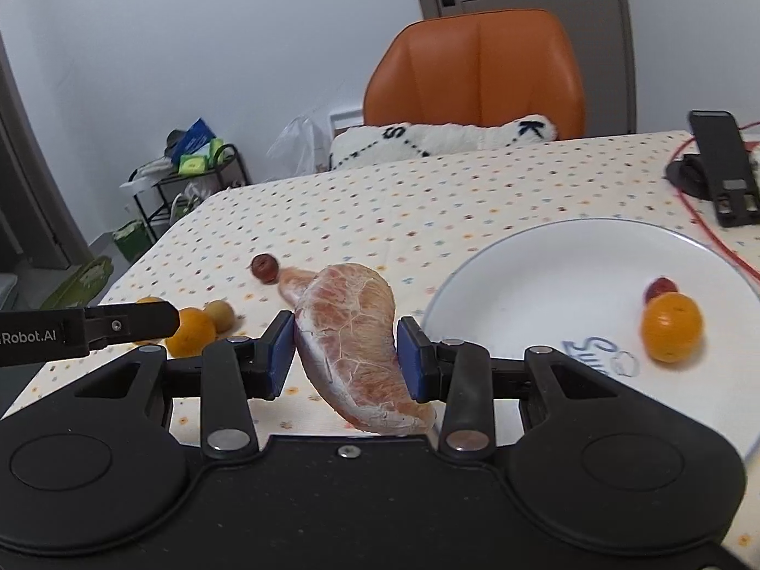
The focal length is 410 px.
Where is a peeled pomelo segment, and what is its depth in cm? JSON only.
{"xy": [354, 340], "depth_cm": 12.1}
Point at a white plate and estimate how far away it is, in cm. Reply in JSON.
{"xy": [529, 280], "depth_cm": 24.9}
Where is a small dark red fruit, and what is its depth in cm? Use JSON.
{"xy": [660, 286], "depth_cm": 19.3}
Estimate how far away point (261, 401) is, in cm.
24.3
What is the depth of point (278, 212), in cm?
49.2
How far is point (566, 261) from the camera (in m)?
0.25
